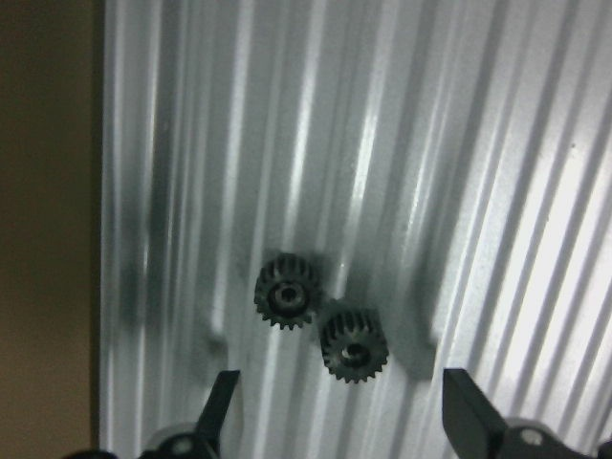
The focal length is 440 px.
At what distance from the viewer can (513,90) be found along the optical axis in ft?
0.433

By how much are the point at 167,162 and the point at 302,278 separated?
0.179 feet

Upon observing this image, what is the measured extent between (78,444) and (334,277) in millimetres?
116

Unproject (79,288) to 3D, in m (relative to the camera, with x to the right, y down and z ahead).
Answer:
(-0.077, 0.020, 0.149)

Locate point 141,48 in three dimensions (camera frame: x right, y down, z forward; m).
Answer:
(-0.048, -0.052, 0.128)

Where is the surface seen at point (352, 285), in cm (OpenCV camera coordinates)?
(1.5, 1.9, 14.8)

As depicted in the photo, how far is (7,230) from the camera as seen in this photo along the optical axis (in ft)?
0.471

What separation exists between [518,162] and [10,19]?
0.513ft

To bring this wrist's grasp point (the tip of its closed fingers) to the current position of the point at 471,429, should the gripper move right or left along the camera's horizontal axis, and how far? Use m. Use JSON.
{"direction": "right", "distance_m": 0.034}

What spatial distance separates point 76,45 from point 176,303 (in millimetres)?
84

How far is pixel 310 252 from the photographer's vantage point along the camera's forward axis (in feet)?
0.476

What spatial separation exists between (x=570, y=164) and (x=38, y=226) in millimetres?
170

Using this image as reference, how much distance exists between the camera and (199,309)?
0.150m

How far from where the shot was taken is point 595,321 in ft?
0.502

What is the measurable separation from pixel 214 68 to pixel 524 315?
0.422 ft

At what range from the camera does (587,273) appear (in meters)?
0.148

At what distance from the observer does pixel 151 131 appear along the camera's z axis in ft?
0.439

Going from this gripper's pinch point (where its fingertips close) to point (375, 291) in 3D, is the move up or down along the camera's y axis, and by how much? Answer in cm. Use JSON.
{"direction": "up", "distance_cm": 3.7}

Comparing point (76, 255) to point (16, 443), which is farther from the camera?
point (16, 443)

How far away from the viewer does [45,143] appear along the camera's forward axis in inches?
5.36

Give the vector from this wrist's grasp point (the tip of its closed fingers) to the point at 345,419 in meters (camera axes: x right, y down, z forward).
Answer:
(0.002, 0.012, 0.003)

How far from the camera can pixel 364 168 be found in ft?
0.452

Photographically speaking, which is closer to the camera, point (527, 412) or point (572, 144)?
point (572, 144)

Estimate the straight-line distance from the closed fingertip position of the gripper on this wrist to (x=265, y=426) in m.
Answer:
0.031

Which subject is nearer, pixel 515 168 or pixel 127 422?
pixel 515 168
